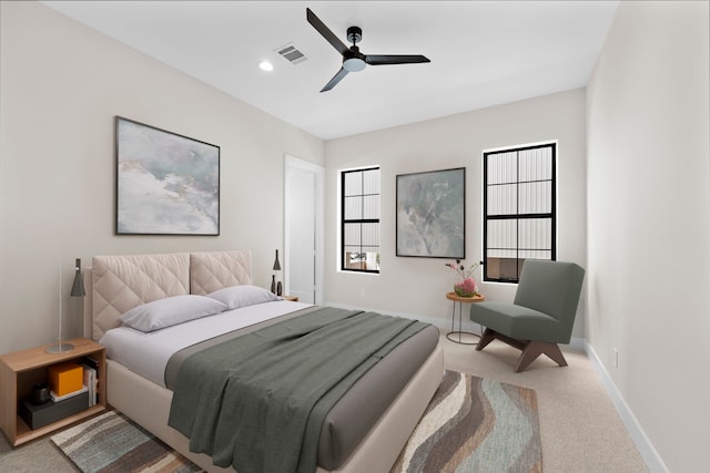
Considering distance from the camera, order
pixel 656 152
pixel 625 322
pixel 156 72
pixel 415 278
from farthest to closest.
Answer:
pixel 415 278 > pixel 156 72 > pixel 625 322 > pixel 656 152

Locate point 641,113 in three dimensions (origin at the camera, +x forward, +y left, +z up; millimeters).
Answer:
(1902, -1727, 742)

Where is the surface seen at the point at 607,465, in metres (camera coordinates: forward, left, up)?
(1.76, -1.41, -1.28)

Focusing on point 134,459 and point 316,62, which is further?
point 316,62

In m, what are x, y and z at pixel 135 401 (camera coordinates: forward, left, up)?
(2.01, 1.40, -1.05)

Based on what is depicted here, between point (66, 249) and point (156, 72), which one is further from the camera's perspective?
point (156, 72)

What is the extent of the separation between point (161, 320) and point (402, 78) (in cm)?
314

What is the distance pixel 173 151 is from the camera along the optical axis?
312cm

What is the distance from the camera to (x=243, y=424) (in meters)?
1.43

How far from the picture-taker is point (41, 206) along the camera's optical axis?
2303 mm

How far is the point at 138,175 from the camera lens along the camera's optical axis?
2850 mm

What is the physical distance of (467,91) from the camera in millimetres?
3623

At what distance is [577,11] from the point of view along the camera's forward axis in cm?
237

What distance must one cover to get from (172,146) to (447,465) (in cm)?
344

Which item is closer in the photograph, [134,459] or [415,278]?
[134,459]

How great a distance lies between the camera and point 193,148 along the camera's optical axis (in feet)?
10.9

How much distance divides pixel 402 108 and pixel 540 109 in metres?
1.64

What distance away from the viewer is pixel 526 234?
3.96 metres

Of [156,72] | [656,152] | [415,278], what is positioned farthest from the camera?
[415,278]

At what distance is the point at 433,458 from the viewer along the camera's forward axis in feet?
5.85

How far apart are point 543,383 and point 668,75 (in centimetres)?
238

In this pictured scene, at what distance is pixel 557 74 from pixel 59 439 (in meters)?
5.05

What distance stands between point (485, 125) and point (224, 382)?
407 cm
